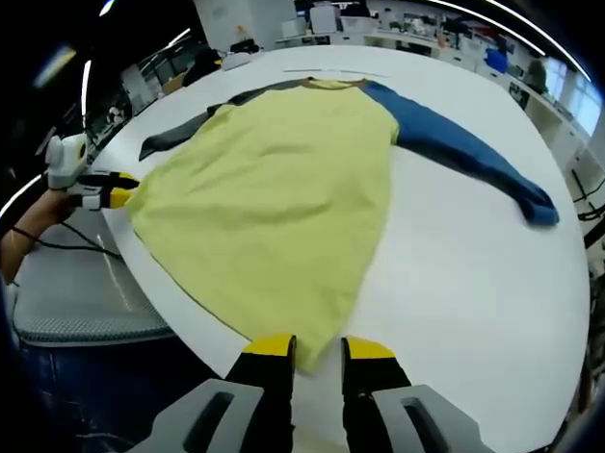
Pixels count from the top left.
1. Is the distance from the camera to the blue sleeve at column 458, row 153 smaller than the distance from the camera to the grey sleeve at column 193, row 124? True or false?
true
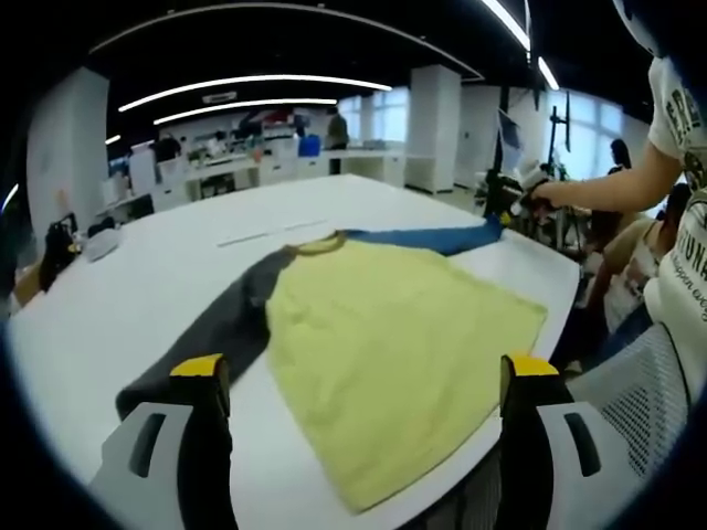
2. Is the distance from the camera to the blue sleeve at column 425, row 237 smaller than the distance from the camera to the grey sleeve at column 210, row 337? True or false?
false
